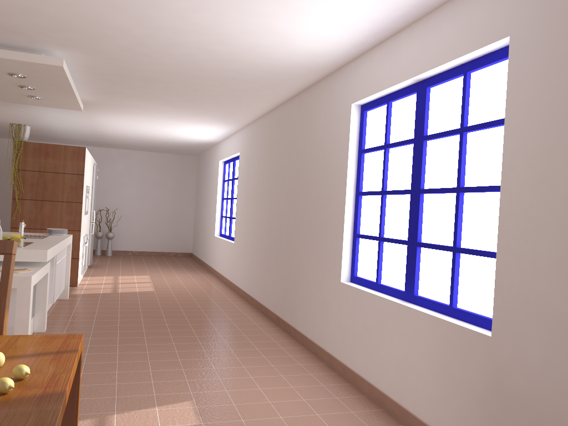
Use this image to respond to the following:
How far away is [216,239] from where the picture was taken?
30.3ft

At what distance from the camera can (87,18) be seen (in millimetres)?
3410

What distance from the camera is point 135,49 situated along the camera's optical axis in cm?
402

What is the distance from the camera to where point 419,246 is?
3097 millimetres

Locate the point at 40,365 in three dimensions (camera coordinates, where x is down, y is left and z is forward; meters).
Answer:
(0.46, 0.72, 1.47)

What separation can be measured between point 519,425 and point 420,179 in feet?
4.94

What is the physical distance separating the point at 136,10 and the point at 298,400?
2.78 metres

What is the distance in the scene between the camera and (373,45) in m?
3.59

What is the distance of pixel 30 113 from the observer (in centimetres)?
742

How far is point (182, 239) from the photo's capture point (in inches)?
478

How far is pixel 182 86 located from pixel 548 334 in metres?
4.25

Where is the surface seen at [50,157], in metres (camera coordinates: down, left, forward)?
(-0.77, 3.27, 6.89)

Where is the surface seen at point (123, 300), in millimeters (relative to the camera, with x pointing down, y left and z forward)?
(1110, 2028, 6213)

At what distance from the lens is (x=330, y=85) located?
439cm

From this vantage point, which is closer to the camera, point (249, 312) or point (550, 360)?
point (550, 360)

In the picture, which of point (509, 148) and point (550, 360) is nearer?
point (550, 360)

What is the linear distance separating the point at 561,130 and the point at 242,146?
5894 mm

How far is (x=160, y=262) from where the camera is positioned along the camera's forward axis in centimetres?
1069

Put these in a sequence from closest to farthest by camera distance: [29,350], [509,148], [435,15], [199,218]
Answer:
[29,350] < [509,148] < [435,15] < [199,218]

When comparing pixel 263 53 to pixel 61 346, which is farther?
pixel 263 53

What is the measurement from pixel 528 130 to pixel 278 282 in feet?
12.1

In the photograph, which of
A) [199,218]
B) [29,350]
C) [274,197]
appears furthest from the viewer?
[199,218]

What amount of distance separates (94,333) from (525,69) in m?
4.12
